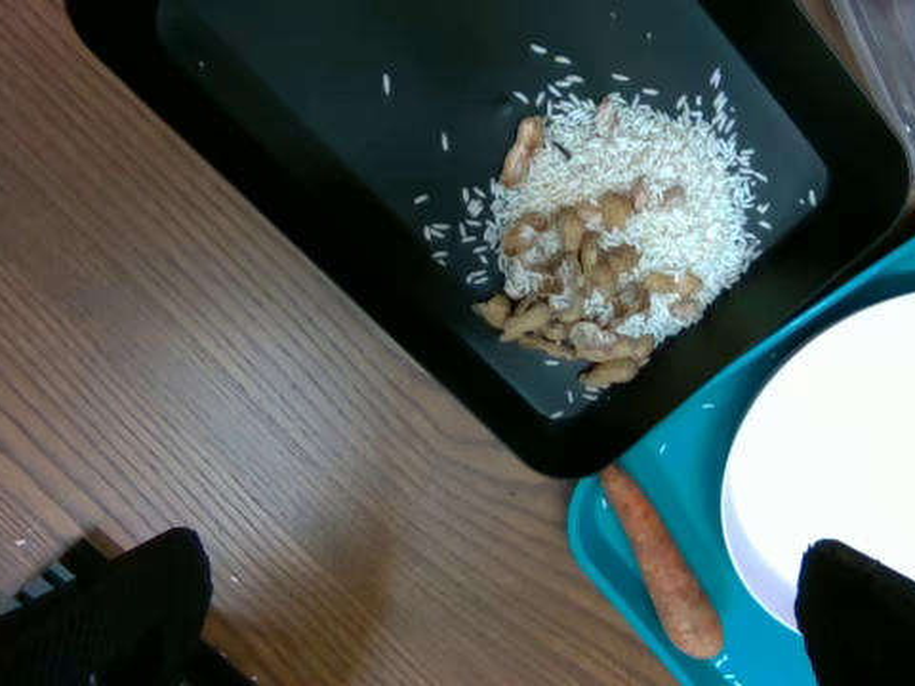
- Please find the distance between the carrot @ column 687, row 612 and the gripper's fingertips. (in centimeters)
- 23.5 cm
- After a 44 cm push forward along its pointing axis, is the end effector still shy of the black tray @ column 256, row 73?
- no
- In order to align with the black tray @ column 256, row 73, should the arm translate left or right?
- left
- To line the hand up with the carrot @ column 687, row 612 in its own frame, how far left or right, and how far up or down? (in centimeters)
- right 8.7 cm / down 17.1 cm
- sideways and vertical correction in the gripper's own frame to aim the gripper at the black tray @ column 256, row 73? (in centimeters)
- left 10.1 cm / up 6.1 cm
